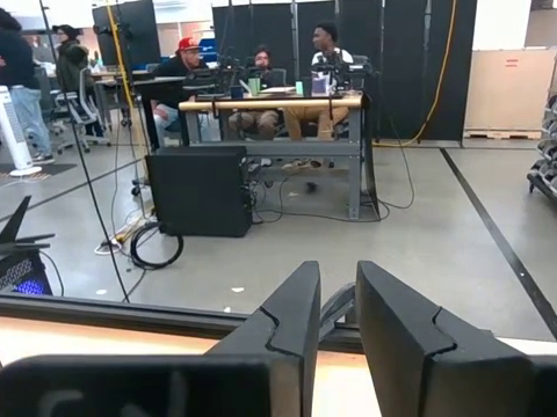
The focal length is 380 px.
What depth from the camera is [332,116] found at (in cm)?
258.8

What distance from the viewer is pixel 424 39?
4363 mm

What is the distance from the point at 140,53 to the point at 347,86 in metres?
1.515

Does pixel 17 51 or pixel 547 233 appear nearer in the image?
pixel 547 233

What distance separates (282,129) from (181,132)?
0.806 metres

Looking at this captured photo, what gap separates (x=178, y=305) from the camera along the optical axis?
1906mm

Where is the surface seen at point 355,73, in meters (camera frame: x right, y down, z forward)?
(0.552, -0.961, 2.641)

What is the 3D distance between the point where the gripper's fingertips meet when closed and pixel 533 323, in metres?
1.891

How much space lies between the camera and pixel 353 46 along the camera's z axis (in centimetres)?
455.8

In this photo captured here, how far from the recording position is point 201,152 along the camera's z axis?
246.2 centimetres

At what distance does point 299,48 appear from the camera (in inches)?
184.67

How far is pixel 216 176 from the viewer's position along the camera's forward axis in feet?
8.001

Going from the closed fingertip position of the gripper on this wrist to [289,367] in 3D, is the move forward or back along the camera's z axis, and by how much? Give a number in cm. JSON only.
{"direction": "back", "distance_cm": 6.9}

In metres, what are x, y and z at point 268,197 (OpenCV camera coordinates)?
(-0.077, -0.094, 3.241)

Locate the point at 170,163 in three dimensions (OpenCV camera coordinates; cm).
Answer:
(-68.2, -28.3, 245.0)

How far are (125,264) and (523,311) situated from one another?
2158 mm

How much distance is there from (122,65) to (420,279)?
2.209 m

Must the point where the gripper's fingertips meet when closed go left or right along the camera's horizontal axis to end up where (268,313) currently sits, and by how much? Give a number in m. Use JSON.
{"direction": "left", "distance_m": 0.021}

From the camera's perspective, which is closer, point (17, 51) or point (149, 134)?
point (149, 134)

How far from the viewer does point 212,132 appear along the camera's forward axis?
305.3cm

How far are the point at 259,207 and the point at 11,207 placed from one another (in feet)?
7.263

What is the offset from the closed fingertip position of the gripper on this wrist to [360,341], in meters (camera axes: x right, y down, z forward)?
(0.056, 0.101, 0.228)

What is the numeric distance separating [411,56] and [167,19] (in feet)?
10.257

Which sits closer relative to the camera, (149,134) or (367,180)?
(367,180)

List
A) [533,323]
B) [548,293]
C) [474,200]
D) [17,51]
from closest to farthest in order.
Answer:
[533,323] → [548,293] → [474,200] → [17,51]

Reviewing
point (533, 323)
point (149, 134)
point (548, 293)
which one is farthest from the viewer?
point (149, 134)

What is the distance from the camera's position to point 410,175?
357.3 cm
